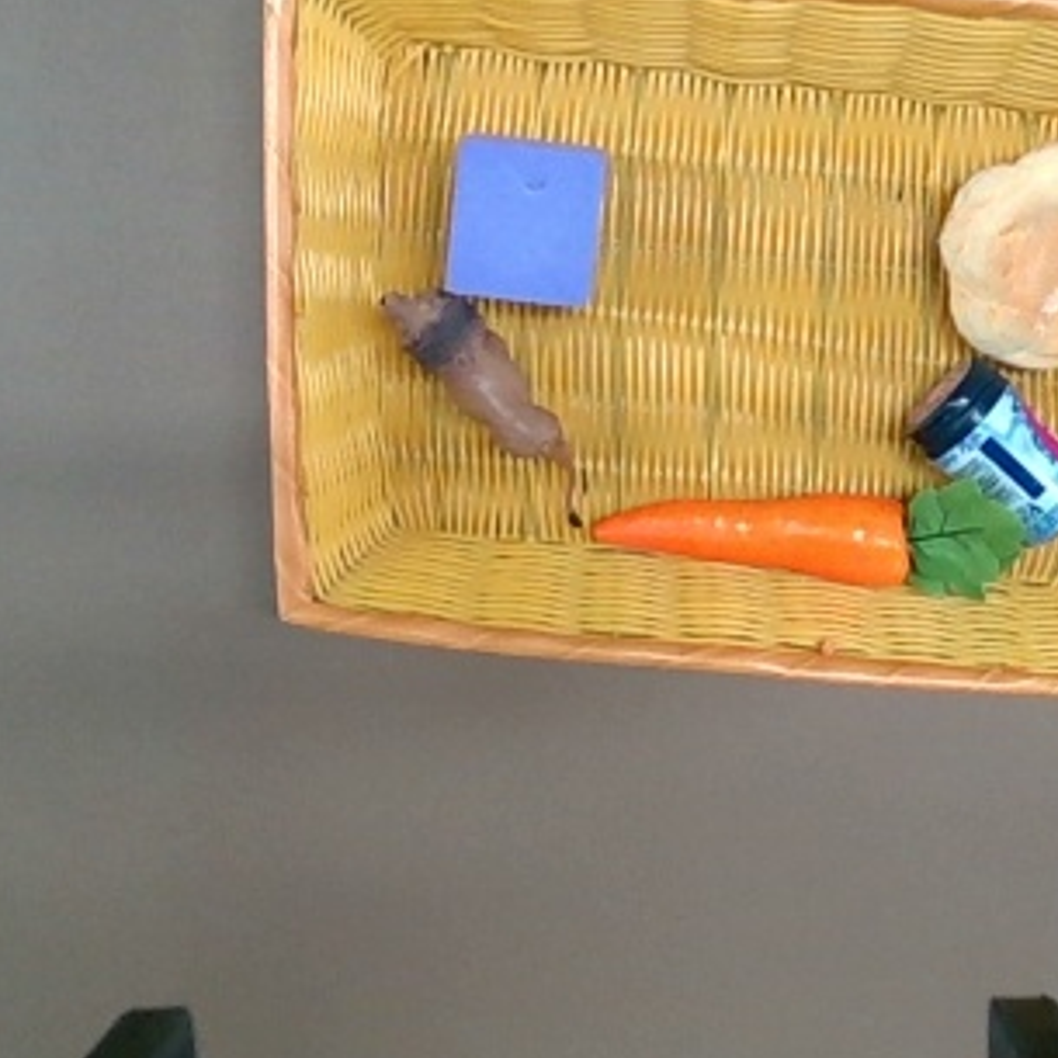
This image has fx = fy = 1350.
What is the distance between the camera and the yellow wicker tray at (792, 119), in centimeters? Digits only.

59.1

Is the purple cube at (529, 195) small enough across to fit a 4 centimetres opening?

No

